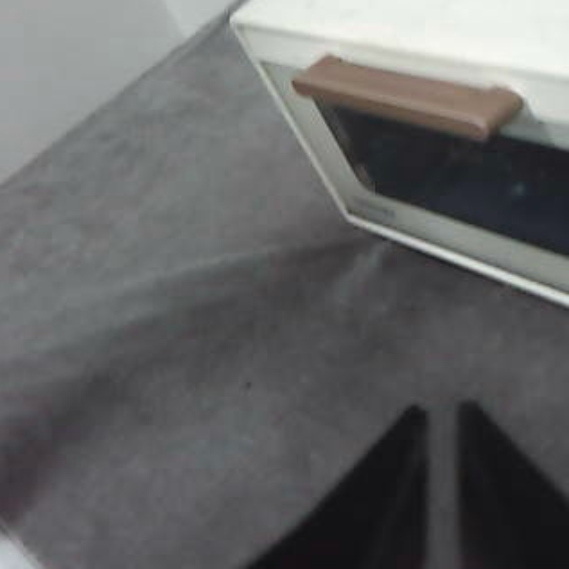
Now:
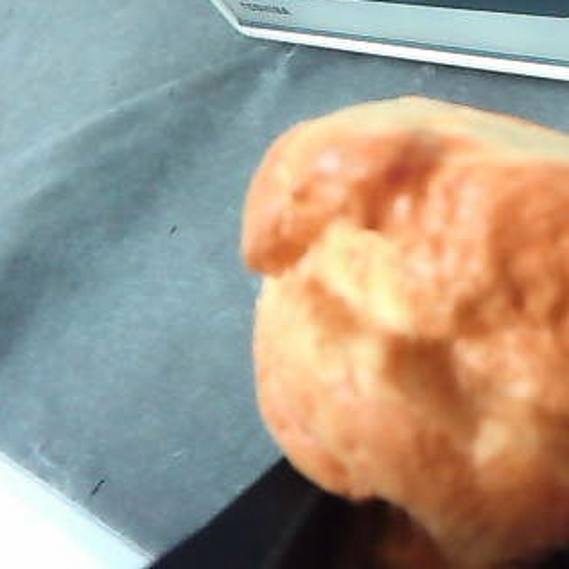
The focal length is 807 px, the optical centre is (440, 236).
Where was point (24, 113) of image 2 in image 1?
[133, 244]
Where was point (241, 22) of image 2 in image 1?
[349, 211]
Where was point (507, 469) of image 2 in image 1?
out of view
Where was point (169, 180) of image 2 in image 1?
[254, 337]
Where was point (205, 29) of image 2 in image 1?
[312, 205]
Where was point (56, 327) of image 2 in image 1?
[121, 456]
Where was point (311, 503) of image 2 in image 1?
on the gripper
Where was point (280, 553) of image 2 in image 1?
on the gripper
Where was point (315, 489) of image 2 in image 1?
on the gripper
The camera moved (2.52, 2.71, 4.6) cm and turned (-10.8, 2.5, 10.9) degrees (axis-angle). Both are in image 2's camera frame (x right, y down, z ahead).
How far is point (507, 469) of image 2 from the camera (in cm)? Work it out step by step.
Match in image 1: out of view, so can't triangulate
Depth by eye ≈ 7.8 cm
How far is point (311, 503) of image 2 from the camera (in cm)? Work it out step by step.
Match in image 1: it moves with the camera, so can't triangulate
Depth by eye ≈ 9.1 cm
